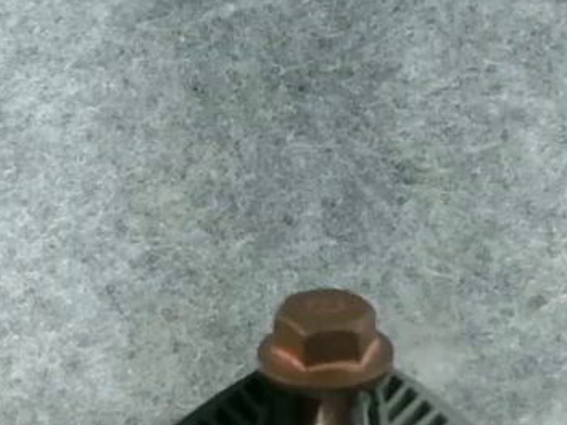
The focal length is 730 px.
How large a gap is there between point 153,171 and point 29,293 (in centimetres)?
4.5

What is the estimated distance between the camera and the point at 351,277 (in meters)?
0.178

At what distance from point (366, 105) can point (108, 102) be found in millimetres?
65

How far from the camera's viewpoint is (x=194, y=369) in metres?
0.182

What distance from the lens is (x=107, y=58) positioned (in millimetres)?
192

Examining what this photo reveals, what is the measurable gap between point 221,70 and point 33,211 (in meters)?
0.060

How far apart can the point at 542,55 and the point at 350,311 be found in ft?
0.304

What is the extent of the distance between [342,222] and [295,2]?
5.6 cm

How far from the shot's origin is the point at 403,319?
17.5 cm

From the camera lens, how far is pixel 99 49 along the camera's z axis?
192 mm

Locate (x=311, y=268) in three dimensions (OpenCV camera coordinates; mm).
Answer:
(7, 14, 180)

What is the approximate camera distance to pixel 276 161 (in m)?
0.183

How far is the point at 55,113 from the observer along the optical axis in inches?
7.58

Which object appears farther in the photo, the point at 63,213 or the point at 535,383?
the point at 63,213

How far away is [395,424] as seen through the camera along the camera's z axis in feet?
0.350

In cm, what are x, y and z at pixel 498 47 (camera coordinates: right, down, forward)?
(5.2, -4.0, 17.7)

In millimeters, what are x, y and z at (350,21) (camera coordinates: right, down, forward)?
(17, -47, 183)

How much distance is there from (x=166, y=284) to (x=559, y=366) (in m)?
0.099

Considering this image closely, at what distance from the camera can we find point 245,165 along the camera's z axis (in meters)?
0.184
